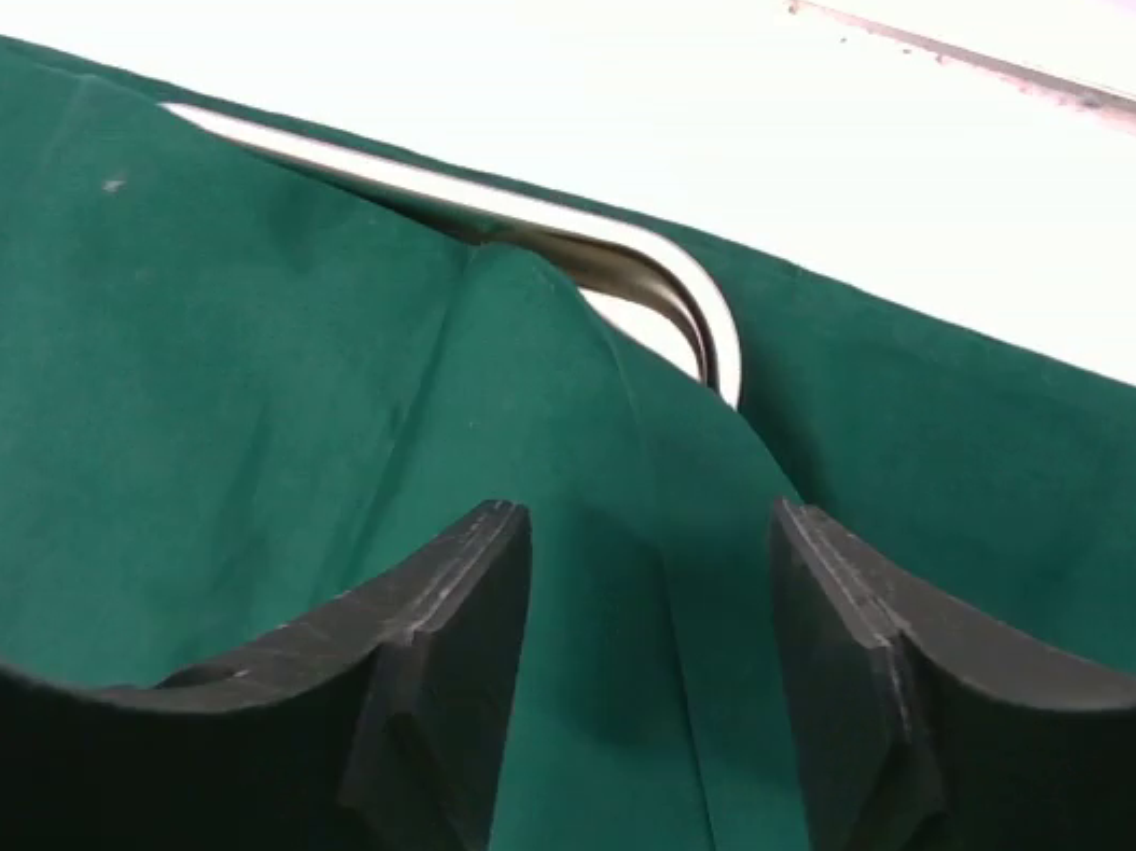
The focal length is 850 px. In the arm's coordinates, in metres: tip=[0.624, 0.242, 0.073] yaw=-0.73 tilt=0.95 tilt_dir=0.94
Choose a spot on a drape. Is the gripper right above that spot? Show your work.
Drape: at (223, 363)
Where the gripper would land: (646, 504)
Error right in the image ~ -0.097 m
Error up in the image ~ 0.030 m
Image right, in the arm's axes = (cos(yaw), sin(yaw)) = (cos(-0.73), sin(-0.73)) = (0.745, -0.667)
Image up, in the arm's axes = (-sin(yaw), cos(yaw)) = (0.667, 0.745)
Move = error right * image right + error up * image up = -0.097 * (0.745, -0.667) + 0.030 * (0.667, 0.745) = (-0.052, 0.087) m
New position = tip + move = (0.624, 0.242) + (-0.052, 0.087) = (0.572, 0.329) m
Distance to move = sqrt((-0.052)**2 + 0.087**2) = 0.101 m
Lined up (within 0.02 m)? 0.101 >= 0.02, so no
